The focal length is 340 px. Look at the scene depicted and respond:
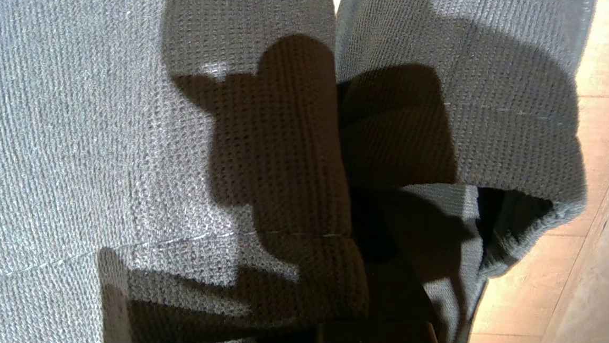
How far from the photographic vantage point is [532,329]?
0.56 metres

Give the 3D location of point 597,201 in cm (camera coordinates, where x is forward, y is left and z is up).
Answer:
(47.6, -40.0, -4.1)

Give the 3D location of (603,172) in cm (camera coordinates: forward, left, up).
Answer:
(45.6, -39.2, -0.1)

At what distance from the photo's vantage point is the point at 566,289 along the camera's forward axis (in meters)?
0.53

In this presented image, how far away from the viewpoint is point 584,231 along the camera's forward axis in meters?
0.49

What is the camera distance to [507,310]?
550mm

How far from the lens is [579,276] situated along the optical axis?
0.52 meters

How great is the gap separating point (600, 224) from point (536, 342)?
0.752 feet

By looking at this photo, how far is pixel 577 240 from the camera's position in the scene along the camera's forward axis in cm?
49.7

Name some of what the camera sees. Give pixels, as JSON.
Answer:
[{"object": "slippers", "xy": [192, 135]}]

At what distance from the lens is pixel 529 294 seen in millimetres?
537

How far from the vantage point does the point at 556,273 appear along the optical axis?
0.52 meters
